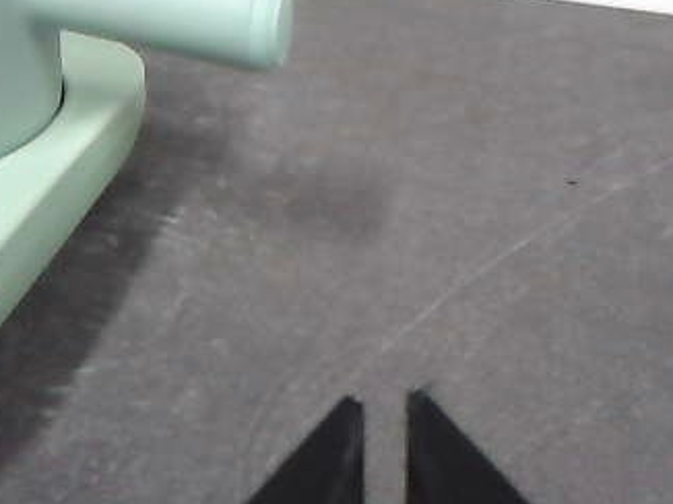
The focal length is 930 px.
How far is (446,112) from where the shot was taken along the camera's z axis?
518 mm

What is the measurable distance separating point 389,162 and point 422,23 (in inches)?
8.13

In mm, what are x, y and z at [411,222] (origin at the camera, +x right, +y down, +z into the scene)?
(34, -14, 418)

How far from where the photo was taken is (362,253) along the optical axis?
394 mm

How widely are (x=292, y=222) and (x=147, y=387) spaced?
11.8 cm

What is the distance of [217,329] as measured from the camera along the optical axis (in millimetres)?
344

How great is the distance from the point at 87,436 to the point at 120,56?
0.17 m

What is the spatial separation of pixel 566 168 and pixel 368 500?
250 mm

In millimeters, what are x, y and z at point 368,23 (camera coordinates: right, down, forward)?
(22, -155, 624)

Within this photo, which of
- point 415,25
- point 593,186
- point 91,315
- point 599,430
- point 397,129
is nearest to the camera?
point 599,430

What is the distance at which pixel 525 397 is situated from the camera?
1.072 feet

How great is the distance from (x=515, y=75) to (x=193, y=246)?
0.28 meters

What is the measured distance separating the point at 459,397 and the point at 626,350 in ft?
0.24

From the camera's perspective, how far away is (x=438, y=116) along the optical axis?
1.688 ft

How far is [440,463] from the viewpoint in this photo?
0.330 ft

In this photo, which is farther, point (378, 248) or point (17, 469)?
point (378, 248)

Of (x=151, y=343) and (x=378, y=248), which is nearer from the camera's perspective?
(x=151, y=343)

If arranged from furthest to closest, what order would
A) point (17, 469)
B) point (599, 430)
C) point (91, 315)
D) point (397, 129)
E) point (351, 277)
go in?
point (397, 129)
point (351, 277)
point (91, 315)
point (599, 430)
point (17, 469)

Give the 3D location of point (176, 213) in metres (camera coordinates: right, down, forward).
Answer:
(-0.069, -0.017, 0.406)

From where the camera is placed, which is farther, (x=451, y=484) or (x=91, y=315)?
(x=91, y=315)

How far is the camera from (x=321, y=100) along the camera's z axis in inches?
20.33

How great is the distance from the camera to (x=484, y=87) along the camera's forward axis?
0.55m

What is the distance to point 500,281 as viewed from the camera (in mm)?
385
